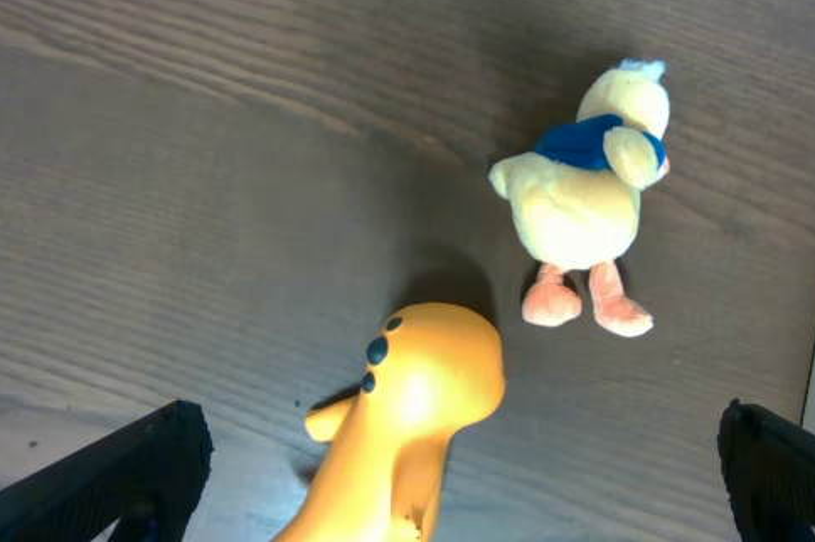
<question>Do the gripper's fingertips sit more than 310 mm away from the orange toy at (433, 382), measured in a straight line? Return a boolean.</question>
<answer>False</answer>
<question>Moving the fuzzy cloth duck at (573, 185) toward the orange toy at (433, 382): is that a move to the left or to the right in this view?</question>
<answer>Left</answer>
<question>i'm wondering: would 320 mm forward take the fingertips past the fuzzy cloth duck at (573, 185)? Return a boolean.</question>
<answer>True</answer>
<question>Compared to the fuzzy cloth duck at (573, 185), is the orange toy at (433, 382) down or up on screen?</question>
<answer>Down</answer>
